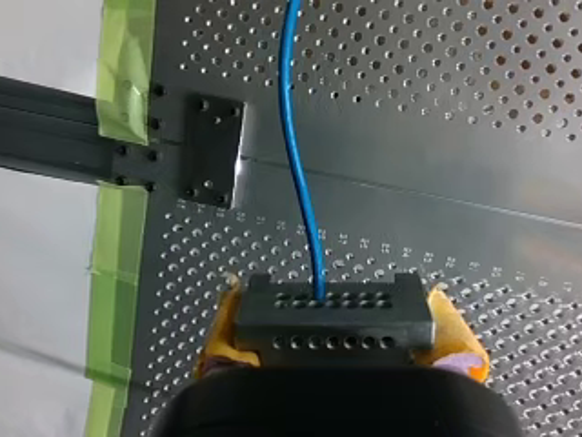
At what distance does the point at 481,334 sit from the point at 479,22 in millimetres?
269

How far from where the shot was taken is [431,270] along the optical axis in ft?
1.60

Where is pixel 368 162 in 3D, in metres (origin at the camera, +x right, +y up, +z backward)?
(0.069, 0.049, -0.483)

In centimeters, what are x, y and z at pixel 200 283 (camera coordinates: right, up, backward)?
(-8.8, -6.4, -54.4)

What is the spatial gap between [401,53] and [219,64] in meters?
0.16

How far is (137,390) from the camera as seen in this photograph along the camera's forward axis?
584 millimetres

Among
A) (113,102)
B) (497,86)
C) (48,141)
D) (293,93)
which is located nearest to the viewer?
(497,86)

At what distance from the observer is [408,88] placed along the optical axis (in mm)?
463

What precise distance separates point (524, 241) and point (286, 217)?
0.21m

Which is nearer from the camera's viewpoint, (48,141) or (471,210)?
(471,210)

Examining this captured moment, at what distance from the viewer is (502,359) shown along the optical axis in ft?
1.60

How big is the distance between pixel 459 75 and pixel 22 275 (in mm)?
476

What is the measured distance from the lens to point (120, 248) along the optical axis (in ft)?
1.82

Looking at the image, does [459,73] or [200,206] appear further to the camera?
[200,206]

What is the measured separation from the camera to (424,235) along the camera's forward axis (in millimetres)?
484

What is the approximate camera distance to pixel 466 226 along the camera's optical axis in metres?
0.47

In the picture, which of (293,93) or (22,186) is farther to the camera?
(22,186)

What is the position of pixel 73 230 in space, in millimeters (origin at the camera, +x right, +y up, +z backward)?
(-217, -12, -565)

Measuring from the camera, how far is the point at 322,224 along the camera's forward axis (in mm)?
503

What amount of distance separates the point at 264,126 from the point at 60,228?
0.24 meters

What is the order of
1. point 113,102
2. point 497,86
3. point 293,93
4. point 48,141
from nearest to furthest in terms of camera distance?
point 497,86, point 293,93, point 113,102, point 48,141

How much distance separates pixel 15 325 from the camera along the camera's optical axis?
605 mm

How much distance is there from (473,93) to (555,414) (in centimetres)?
30.0
